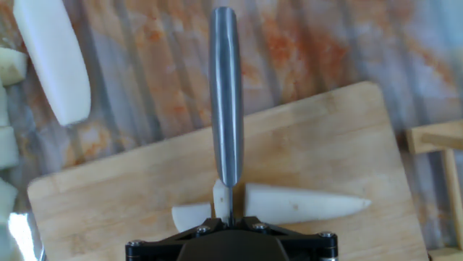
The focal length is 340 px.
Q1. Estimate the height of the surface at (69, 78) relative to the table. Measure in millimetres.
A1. 23

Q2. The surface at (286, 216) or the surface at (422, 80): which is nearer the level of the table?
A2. surface at (422, 80)

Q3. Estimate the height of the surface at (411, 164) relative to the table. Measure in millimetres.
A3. 0

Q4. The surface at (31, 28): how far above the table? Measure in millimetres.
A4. 34

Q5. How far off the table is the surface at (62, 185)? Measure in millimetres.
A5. 16

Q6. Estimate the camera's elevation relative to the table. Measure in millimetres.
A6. 315

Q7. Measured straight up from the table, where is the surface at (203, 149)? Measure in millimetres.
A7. 18

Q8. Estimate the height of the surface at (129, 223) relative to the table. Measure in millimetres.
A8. 17

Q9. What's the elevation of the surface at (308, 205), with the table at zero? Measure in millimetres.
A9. 35

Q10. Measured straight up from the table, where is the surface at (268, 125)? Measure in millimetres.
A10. 18

